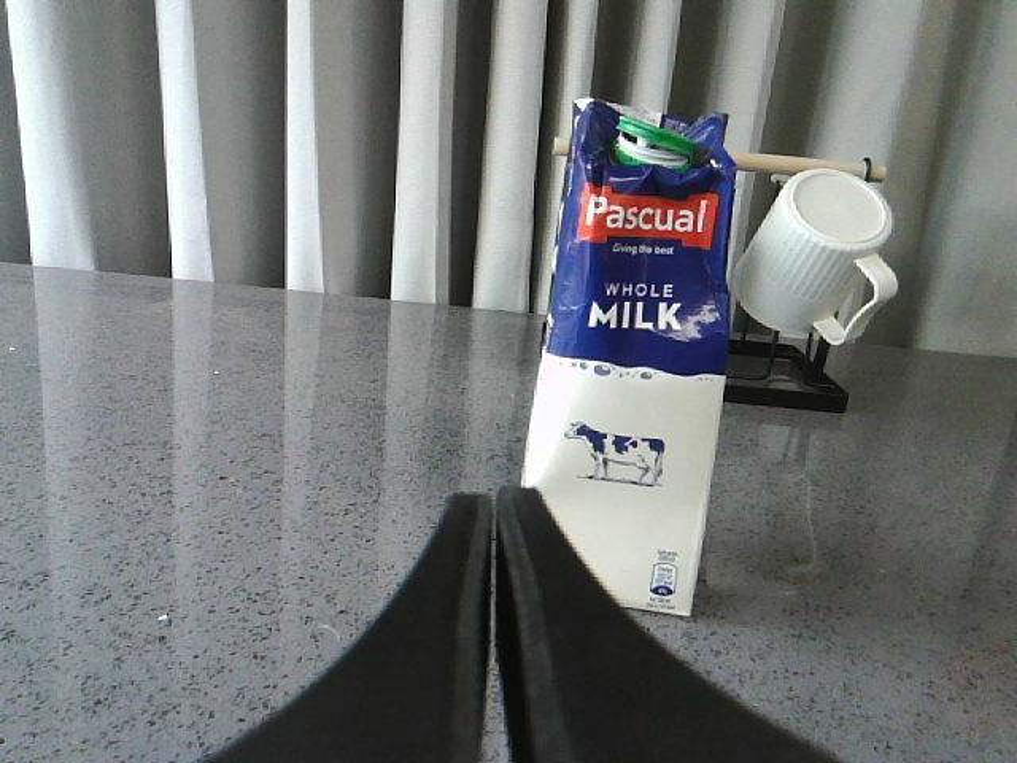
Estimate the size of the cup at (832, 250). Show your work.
Physical size ≈ 11.2 cm
Opposite edges: (785, 331), (870, 188)
Size in pixels = √((870 − 785)² + (331 − 188)²) = 166 px
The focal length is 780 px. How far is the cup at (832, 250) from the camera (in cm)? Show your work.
Depth = focal length × physical size / size in pixels = 780 × 11.2 / 166 = 52.6 cm
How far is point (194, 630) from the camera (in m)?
0.298
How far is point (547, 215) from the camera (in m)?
0.745
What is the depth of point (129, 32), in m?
0.754
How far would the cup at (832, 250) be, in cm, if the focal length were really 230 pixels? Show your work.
Depth = focal length × physical size / size in pixels = 230 × 11.2 / 166 = 15.5 cm
